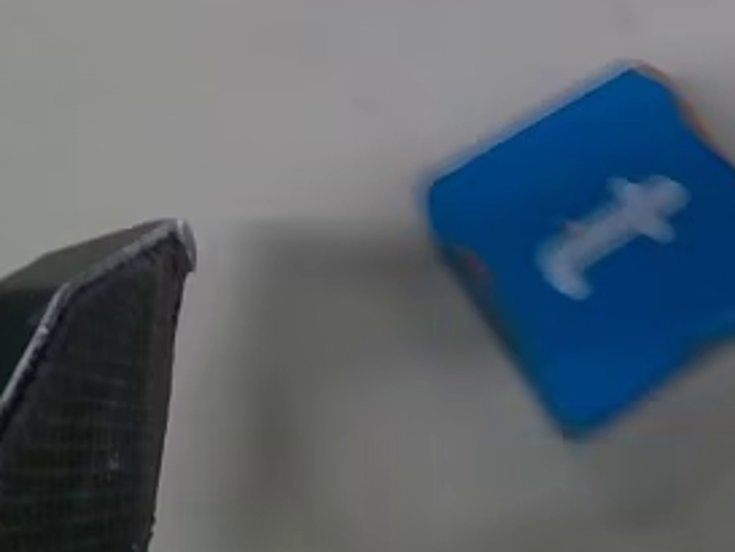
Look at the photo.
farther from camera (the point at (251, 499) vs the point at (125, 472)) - The point at (251, 499)
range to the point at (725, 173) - 10.7 cm
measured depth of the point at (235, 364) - 11.3 cm
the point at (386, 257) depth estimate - 11.8 cm
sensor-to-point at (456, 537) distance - 10.6 cm
